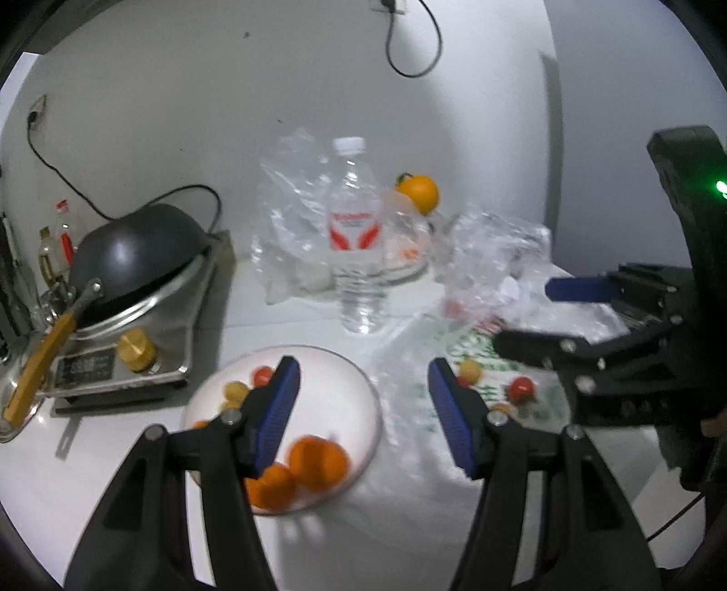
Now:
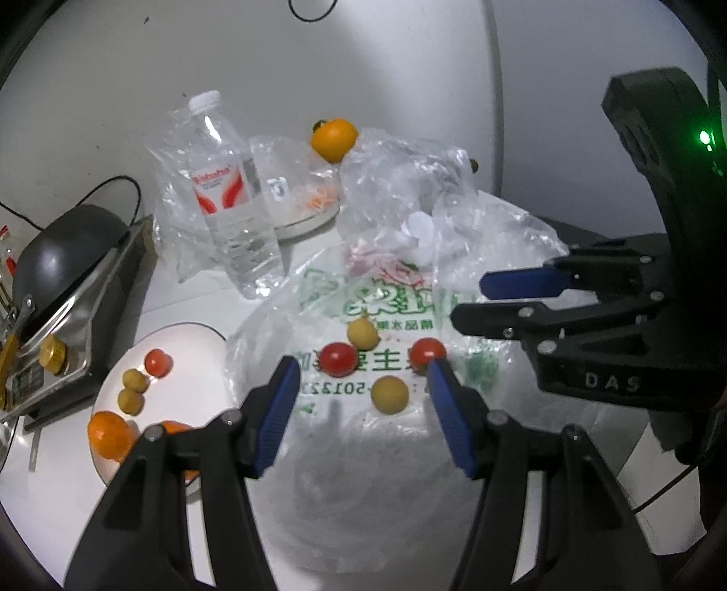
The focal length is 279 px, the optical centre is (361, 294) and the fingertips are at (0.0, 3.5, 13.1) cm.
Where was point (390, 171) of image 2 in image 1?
[493, 240]
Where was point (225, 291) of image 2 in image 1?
[327, 321]
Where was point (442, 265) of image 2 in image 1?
[526, 322]
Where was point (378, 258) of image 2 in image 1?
[480, 312]
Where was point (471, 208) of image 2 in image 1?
[548, 277]
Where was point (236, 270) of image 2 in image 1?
[343, 304]
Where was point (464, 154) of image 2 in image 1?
[548, 232]
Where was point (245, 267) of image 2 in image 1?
[354, 304]
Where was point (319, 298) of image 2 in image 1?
[428, 340]
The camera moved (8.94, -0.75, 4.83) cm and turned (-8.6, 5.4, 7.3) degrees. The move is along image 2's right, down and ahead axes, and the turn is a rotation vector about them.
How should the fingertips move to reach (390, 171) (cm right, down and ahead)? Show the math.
Match in image 1: (493, 240)
Lens distortion: too large to triangulate
Estimated depth ≈ 25.7 cm
Right of the camera ≈ 3.0 cm
Down from the camera ≈ -12.1 cm
Offset = (right, down, depth) - fingertips = (3.0, -12.1, 25.7) - (0.0, 3.5, 13.1) = (3.0, -15.6, 12.6) cm
Between the fingers? no
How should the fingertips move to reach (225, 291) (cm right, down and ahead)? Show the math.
Match in image 1: (327, 321)
Lens distortion: too large to triangulate
Estimated depth ≈ 32.0 cm
Right of the camera ≈ -17.0 cm
Down from the camera ≈ -0.3 cm
Offset = (right, down, depth) - fingertips = (-17.0, -0.3, 32.0) - (0.0, 3.5, 13.1) = (-17.0, -3.8, 18.9) cm
Between the fingers? no
